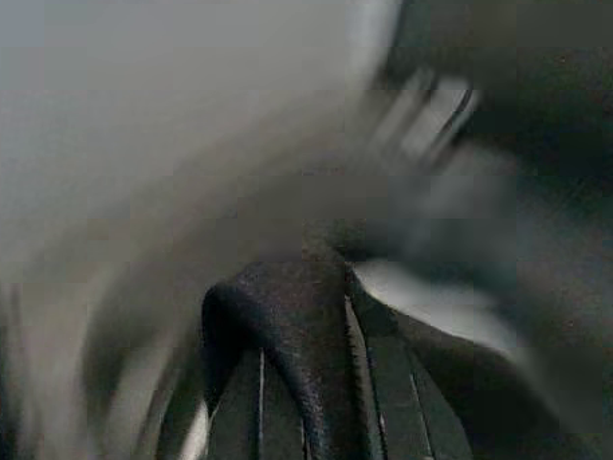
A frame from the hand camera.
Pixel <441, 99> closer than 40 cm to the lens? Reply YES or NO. YES
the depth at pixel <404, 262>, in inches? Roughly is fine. 15 in
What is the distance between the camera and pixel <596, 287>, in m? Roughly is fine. 0.32 m
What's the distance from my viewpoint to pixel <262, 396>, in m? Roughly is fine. 0.08 m
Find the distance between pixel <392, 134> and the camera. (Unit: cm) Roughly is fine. 34 cm
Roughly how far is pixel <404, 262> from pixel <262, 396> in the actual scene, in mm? 315 mm
